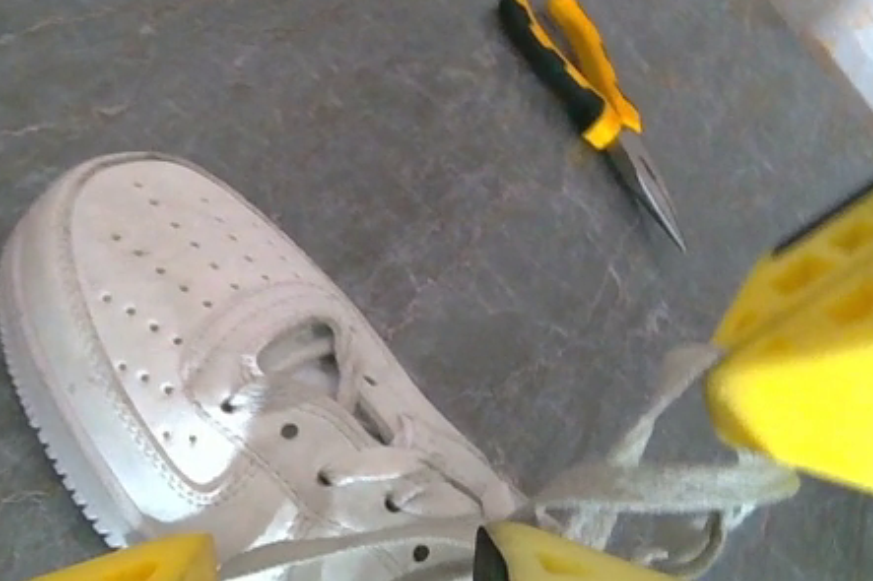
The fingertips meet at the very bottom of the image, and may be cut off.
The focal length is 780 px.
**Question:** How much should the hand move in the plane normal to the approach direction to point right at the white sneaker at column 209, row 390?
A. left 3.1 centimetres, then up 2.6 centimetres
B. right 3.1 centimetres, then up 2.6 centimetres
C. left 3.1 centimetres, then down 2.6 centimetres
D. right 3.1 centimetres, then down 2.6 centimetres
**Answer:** C

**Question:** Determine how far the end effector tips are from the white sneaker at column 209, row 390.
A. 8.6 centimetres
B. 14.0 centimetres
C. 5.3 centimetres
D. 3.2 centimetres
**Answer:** A

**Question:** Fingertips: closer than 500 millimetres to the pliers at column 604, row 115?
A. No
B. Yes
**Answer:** B

